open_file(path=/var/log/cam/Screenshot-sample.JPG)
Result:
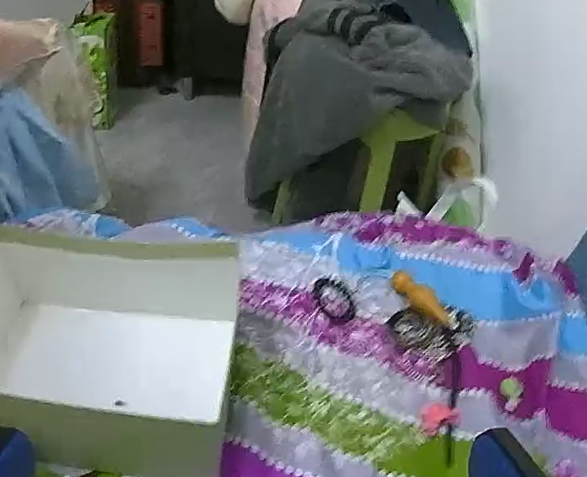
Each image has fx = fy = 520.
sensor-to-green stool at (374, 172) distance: 93.3 centimeters.
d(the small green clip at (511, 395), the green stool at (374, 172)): 53.8 centimeters.
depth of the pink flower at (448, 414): 44.2 centimeters.
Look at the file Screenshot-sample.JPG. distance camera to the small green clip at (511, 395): 47.8 centimeters.
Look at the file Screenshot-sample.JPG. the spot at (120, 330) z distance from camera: 47.9 centimeters.
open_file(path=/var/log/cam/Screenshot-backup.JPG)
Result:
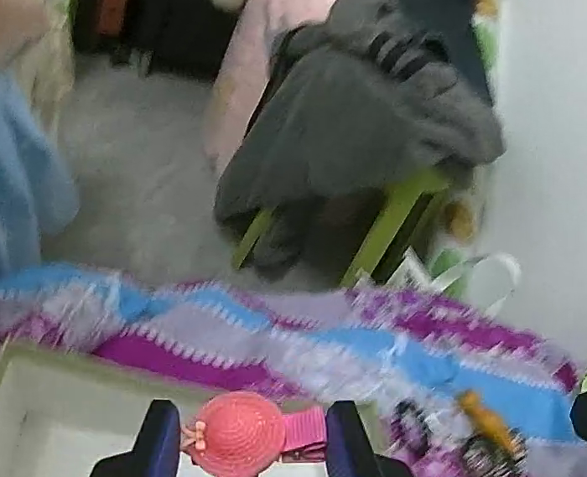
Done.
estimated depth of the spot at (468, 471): 43.8 centimeters.
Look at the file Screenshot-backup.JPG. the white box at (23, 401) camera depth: 30.9 centimeters.
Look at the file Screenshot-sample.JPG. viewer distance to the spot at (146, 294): 47.4 centimeters.
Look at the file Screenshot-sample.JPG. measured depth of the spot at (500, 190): 97.7 centimeters.
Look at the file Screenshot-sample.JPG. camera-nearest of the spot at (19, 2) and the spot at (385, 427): The spot at (385, 427).
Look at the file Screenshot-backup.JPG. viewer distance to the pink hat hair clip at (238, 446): 11.5 centimeters.
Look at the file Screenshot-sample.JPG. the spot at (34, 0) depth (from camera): 201.7 centimeters.
